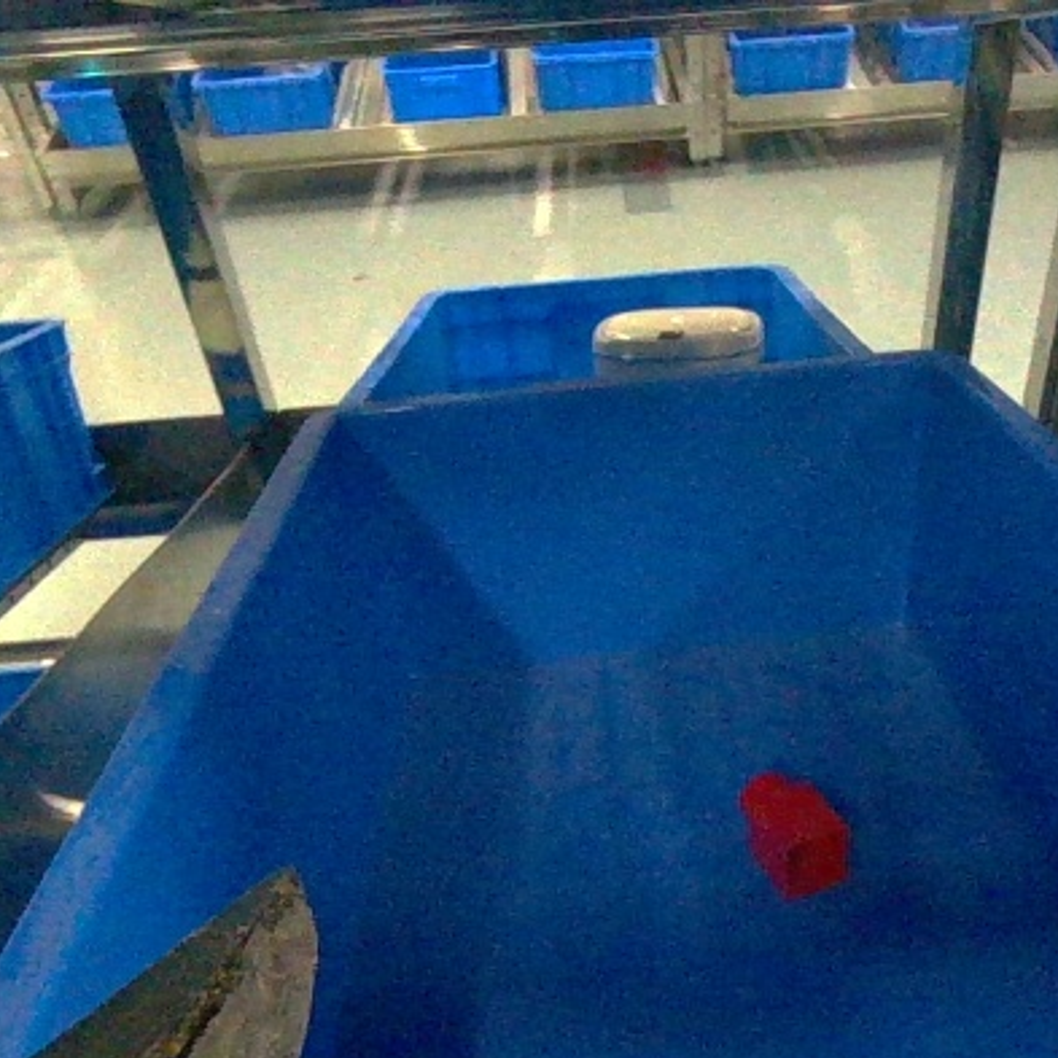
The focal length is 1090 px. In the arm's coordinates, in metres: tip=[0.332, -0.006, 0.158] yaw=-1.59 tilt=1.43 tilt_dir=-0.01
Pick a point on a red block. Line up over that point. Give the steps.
Red block: at (798, 830)
Where the gripper would land: below the picture
Offset right in the picture ~ 0.029 m
Offset up in the picture ~ 0.267 m
Picture right, in the arm's axes = (cos(yaw), sin(yaw)) = (cos(-1.59), sin(-1.59)) = (-0.019, -1.000)
Picture up, in the arm's axes = (-sin(yaw), cos(yaw)) = (1.000, -0.019)
Move = offset right * picture right + offset up * picture up = 0.029 * (-0.019, -1.000) + 0.267 * (1.000, -0.019) = (0.266, -0.034) m
New position = tip + move = (0.332, -0.006) + (0.266, -0.034) = (0.598, -0.040) m
Length of the move = sqrt(0.266**2 + (-0.034)**2) = 0.268 m
Lined up already (within 0.02 m)? 0.268 >= 0.02, so no
